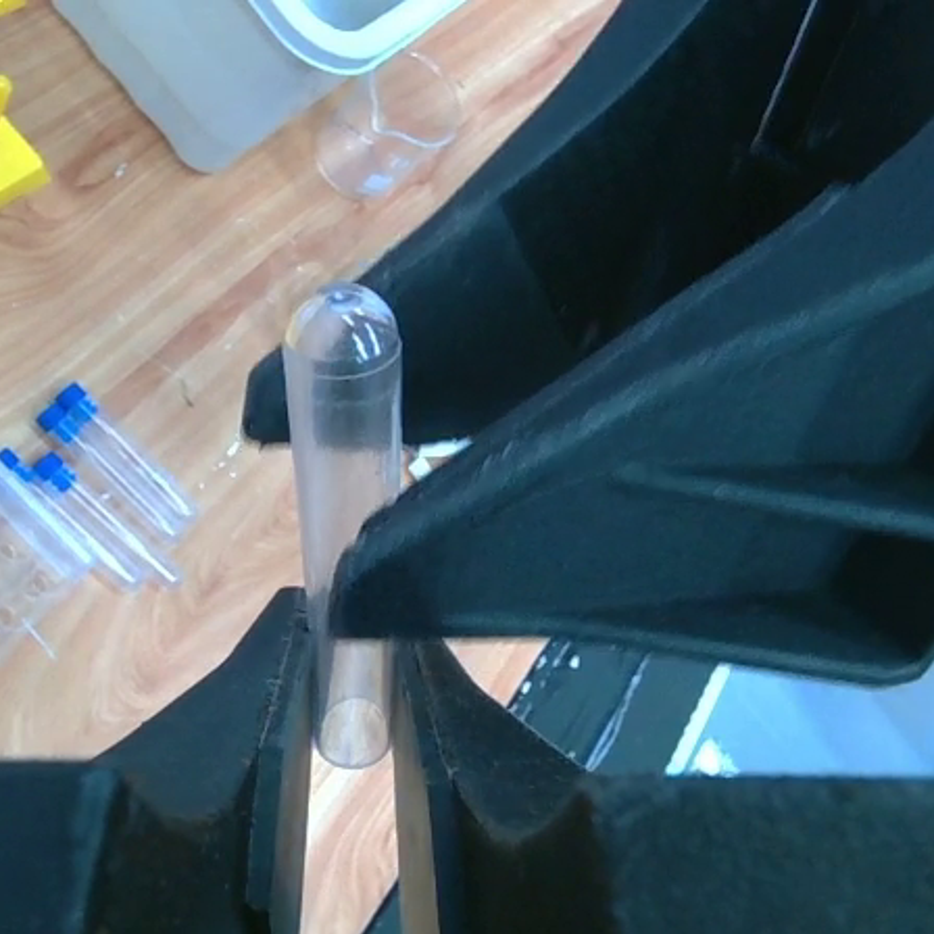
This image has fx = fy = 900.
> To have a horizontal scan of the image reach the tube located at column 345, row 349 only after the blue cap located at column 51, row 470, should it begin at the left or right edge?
Left
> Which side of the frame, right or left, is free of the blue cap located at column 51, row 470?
Right
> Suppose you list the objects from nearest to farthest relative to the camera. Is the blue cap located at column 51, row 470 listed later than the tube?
Yes
